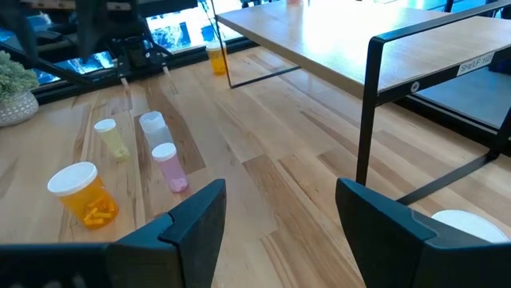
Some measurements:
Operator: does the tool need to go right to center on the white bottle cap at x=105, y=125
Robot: No
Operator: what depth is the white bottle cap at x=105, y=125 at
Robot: Roughly 36.4 cm
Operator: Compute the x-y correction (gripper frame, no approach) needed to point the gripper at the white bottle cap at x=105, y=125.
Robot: 23.1 cm left, then 4.5 cm down
